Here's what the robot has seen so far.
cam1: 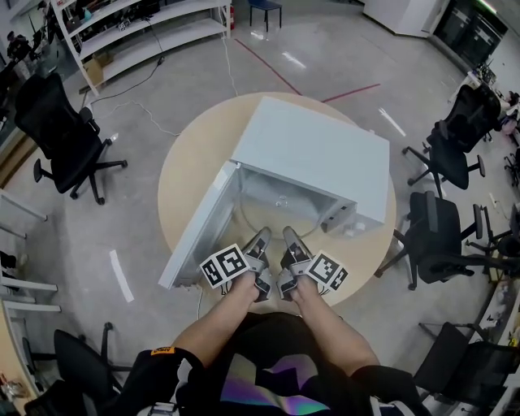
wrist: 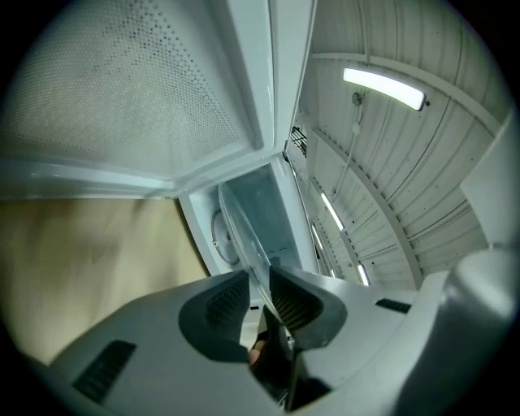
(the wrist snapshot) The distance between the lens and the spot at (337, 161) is 2.74 m.
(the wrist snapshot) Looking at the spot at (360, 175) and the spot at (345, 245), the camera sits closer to the spot at (360, 175).
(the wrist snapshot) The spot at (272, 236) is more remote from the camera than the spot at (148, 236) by 0.35 m.
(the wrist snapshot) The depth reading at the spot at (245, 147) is 0.16 m.
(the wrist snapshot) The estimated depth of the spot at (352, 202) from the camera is 2.78 m.
